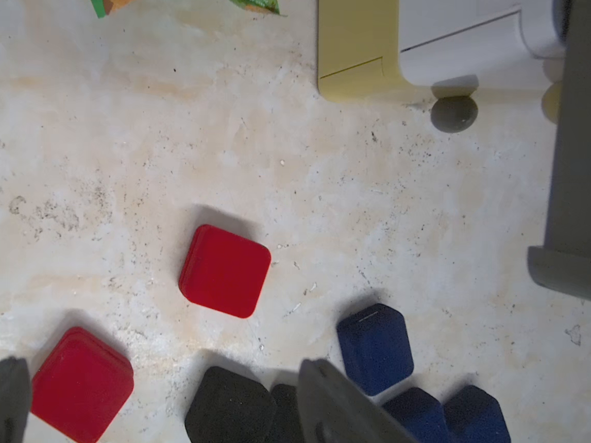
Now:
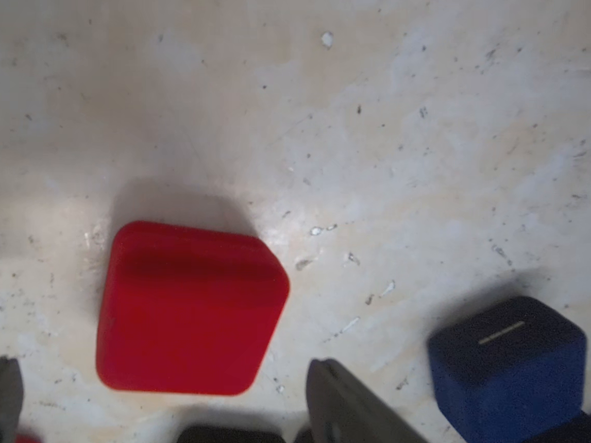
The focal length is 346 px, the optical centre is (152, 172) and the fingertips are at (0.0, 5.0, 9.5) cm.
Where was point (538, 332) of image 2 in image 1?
[383, 314]
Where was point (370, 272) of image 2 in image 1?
[304, 275]
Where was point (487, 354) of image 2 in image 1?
[362, 324]
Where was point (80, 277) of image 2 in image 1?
[173, 251]
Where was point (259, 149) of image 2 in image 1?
[256, 201]
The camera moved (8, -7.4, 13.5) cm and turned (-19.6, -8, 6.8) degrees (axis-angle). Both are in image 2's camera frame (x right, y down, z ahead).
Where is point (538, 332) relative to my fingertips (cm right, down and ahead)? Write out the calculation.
In image 1: (383, 314)
Lens distortion: small
Without the rotation = (383, 314) rotated by (19.6, 8, -6.8) degrees = (451, 165)
Parallax in y = 165 - 332 = -167 px
Pixels from centre = 165 - 172 = -7 px
Depth = (focal length × move down - pixels from centre × move ahead) / parallax = (346 × (-7.4) - (-7) × 13.5) / (-167) = (-2560.4 - (-94.5)) / (-167) = -2465.9 / (-167) = 14.8 cm
Right of the camera ≈ 16.6 cm
Down from the camera ≈ 6.4 cm
From the fingertips = (right, down, depth) - fingertips = (16.6, 6.4, 14.8) - (0.0, 5.0, 9.5) = (16.6, 1.4, 5.3) cm
Between the fingers? no
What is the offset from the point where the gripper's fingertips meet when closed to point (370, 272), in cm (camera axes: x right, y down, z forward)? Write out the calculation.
In image 1: (304, 275)
Lens distortion: small
Without the rotation = (304, 275) rotated by (19.6, 8, -6.8) degrees = (364, 135)
Parallax in y = 135 - 272 = -137 px
Pixels from centre = 135 - 172 = -37 px
Depth = (focal length × move down - pixels from centre × move ahead) / parallax = (346 × (-7.4) - (-37) × 13.5) / (-137) = (-2560.4 - (-499.5)) / (-137) = -2060.9 / (-137) = 15.0 cm
Right of the camera ≈ 9.4 cm
Down from the camera ≈ 4.0 cm
From the fingertips = (right, down, depth) - fingertips = (9.4, 4.0, 15.0) - (0.0, 5.0, 9.5) = (9.4, -1.0, 5.5) cm
Between the fingers? no
